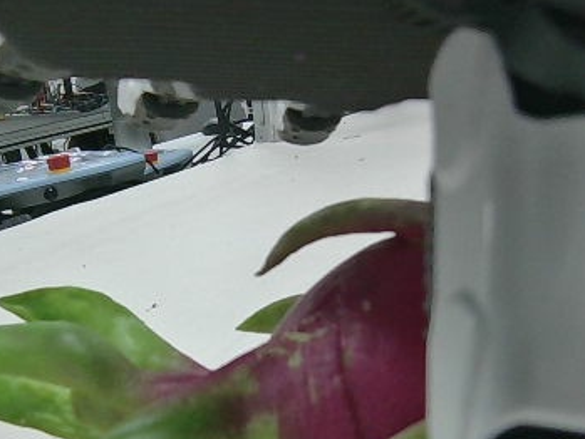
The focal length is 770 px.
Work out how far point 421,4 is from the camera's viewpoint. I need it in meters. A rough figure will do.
Depth: 0.08 m.
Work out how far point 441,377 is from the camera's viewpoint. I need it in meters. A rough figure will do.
Depth: 0.08 m.
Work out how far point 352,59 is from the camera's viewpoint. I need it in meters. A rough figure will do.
Depth: 0.10 m.
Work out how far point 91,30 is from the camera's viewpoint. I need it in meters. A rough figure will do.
Depth: 0.09 m.
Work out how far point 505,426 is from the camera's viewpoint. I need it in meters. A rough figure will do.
Depth: 0.08 m.
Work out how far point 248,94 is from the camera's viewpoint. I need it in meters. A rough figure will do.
Depth: 0.10 m.
